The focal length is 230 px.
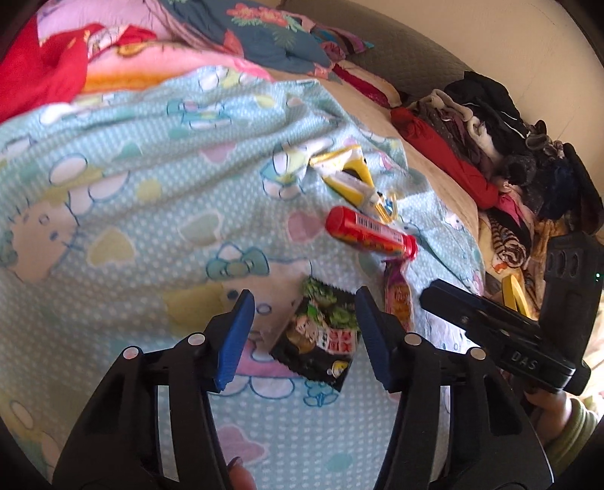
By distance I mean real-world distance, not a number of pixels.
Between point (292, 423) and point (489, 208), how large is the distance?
1.076m

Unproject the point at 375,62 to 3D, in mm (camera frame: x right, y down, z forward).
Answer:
(481, -1160, 1130)

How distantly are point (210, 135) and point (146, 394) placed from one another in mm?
230

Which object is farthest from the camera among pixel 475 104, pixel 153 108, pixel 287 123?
pixel 475 104

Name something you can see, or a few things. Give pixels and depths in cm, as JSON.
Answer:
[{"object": "pale blue cartoon-cat blanket", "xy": [150, 225], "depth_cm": 12.7}, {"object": "red tube", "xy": [370, 234], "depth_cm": 19.2}, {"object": "black snack packet", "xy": [317, 339], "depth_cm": 12.7}]

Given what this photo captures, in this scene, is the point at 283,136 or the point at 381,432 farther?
the point at 283,136

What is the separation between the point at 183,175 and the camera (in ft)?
0.521

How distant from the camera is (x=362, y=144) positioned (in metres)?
0.348

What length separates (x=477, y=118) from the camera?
2.236 ft

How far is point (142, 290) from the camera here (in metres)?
0.103

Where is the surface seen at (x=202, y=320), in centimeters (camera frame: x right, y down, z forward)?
(-5.3, 4.3, 11.0)

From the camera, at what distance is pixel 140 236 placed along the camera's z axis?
4.74 inches

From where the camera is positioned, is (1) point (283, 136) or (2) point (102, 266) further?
(1) point (283, 136)

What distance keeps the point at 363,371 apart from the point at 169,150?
0.235 m

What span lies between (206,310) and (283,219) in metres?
0.098

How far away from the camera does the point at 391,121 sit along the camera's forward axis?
0.775 m

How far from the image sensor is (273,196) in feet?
0.646

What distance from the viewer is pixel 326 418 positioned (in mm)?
108
